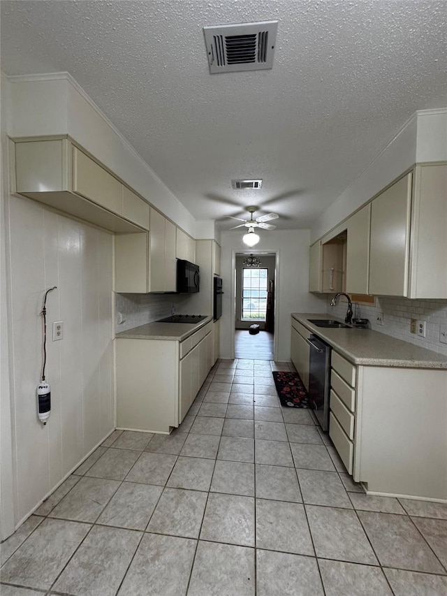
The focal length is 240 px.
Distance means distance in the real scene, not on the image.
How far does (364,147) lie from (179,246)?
2.20m

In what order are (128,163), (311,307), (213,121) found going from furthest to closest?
1. (311,307)
2. (128,163)
3. (213,121)

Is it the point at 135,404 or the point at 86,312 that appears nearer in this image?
the point at 86,312

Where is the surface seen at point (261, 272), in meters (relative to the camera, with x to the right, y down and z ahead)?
(1.38, -0.94, 8.63)

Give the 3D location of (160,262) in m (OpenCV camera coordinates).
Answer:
(-0.68, -0.39, 2.59)

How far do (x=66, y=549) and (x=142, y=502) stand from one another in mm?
415

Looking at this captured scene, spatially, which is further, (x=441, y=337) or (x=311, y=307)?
(x=311, y=307)

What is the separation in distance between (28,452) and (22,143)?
5.84 feet

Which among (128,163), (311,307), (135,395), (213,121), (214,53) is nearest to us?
(214,53)

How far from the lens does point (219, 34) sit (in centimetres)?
104

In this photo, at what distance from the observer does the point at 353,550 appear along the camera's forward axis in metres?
1.27

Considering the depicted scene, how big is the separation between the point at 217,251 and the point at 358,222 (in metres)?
2.46

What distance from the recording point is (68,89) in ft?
4.17

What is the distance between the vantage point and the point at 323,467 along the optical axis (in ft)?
6.13

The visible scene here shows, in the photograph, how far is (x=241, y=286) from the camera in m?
8.71

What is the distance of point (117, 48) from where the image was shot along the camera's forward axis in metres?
1.11

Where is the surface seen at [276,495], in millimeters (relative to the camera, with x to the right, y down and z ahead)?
(361, 1330, 1610)

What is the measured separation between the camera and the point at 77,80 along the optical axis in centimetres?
130

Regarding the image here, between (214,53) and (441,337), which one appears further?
(441,337)

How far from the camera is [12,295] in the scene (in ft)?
4.35

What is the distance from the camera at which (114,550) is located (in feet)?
4.11

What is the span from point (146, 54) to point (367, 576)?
273 cm

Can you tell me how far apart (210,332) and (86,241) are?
2.29 m
